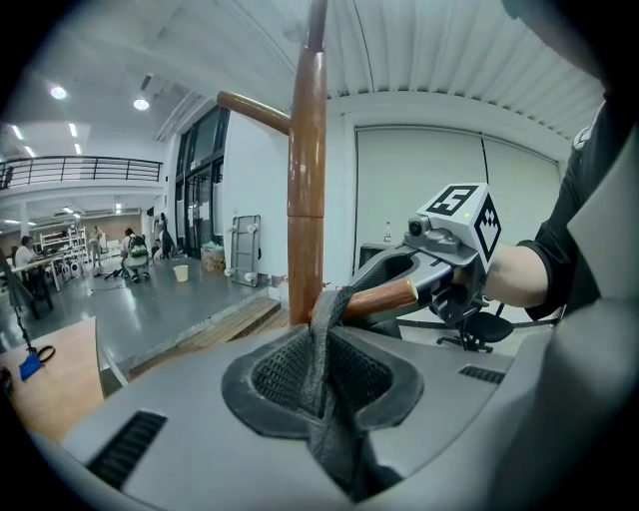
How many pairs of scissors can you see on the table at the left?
One pair
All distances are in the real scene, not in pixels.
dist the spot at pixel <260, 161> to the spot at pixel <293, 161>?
2527 mm
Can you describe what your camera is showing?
A brown wooden stand with pegs has a dark strap by it, a hand-held gripper with a marker cube reaches in from the right, and people are working in a large white room behind.
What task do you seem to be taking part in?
Handling a strap on a wooden rack
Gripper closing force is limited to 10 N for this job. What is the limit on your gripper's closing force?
10 N
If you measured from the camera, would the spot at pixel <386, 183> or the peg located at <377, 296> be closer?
the peg located at <377, 296>
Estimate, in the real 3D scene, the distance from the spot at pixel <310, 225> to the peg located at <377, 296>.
73 mm
